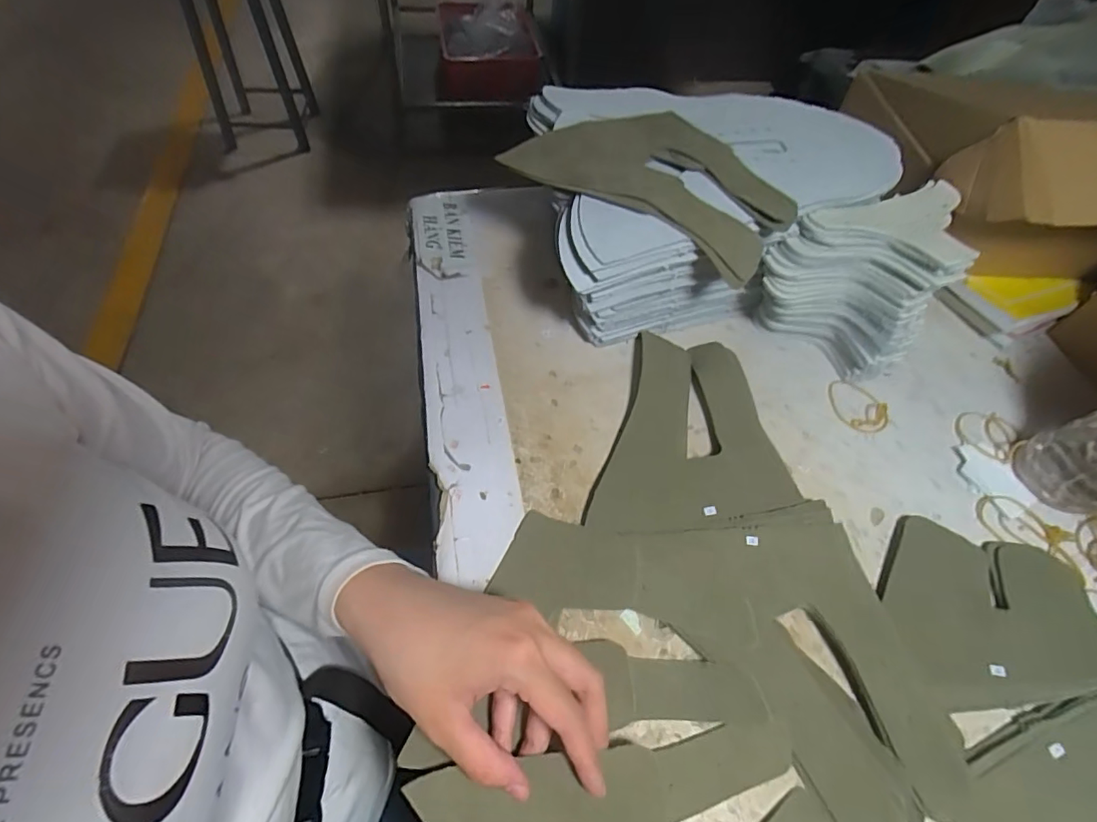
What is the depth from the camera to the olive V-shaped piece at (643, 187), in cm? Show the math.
Edges: (502, 153), (748, 284)
Real size parallel to the image plane ≈ 20.2 cm
Apparent size = sqrt((748 - 502)^2 + (284 - 153)^2) = 279 px
Focal length ≈ 520 px
Depth = focal length * real size / apparent size = 520 * 20.2 / 279 = 37.6 cm
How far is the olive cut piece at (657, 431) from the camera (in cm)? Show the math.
Edges: (588, 498), (805, 500)
Real size parallel to the image plane ≈ 16.0 cm
Apparent size = sqrt((805 - 588)^2 + (500 - 498)^2) = 217 px
Depth = focal length * real size / apparent size = 520 * 16.0 / 217 = 38.3 cm
